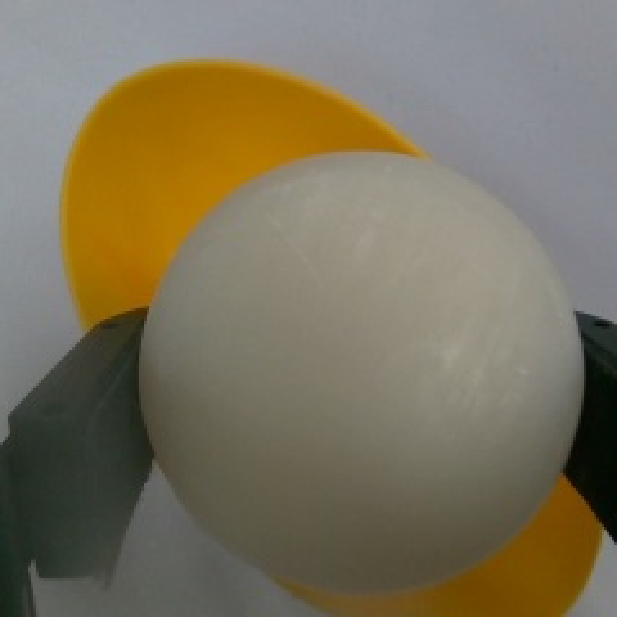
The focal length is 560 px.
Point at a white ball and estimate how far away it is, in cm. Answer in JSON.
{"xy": [363, 379], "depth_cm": 6.4}
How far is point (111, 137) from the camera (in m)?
0.112
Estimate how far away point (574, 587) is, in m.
0.091
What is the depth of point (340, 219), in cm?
6.8
